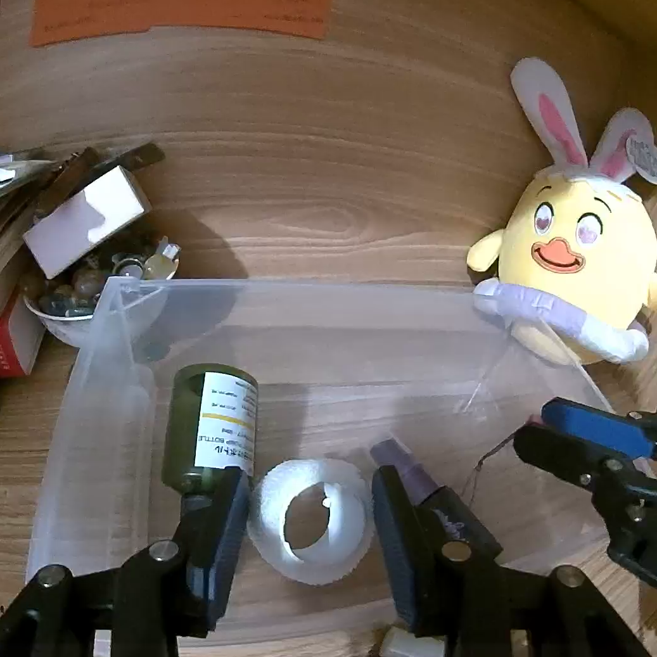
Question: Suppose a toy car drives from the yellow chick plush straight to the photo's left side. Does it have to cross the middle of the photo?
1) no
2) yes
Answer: 2

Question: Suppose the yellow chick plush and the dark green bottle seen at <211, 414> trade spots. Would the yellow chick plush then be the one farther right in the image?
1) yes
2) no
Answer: 2

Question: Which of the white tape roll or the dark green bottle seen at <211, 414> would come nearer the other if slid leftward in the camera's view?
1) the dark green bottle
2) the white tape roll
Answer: 2

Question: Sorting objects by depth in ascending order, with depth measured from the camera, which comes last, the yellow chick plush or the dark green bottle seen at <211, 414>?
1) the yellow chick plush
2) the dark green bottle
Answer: 1

